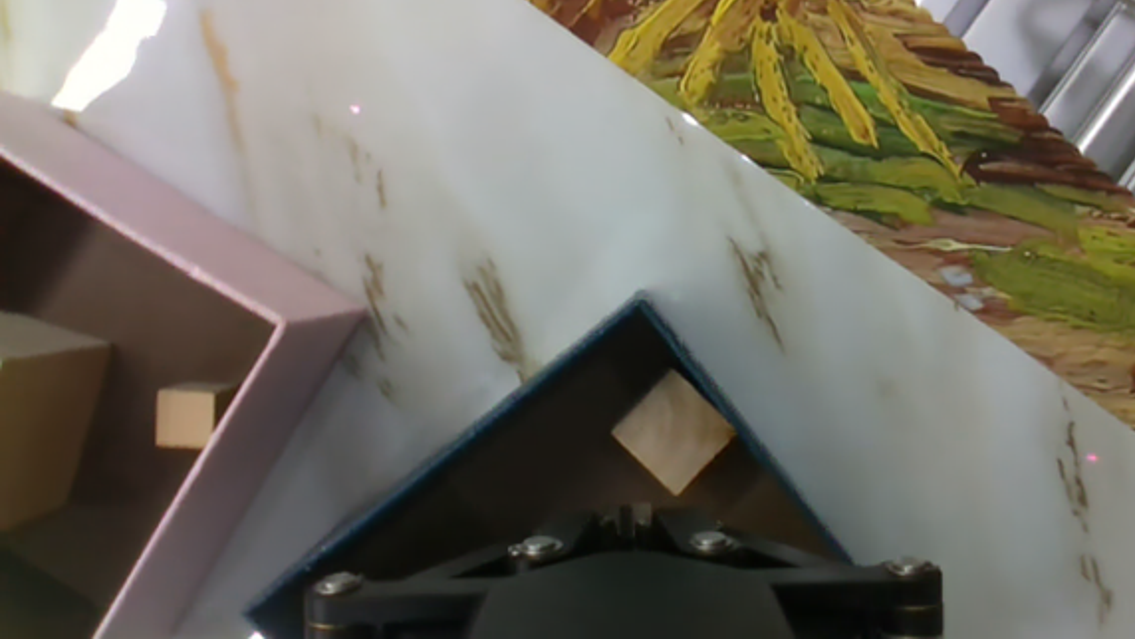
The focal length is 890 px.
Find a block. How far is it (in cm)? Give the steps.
Position in the image: (54, 360)
Opposite edges: (54, 326), (54, 509)
Span in pixels = 509 - 326 = 183 px
Actual span ~ 6.5 cm
Depth = focal length * actual span / span in pixels = 890 * 6.5 / 183 = 31.6 cm
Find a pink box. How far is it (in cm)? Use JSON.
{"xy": [50, 151], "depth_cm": 28.0}
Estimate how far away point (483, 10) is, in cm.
32.4
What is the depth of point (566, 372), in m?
0.323
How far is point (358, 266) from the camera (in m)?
0.326
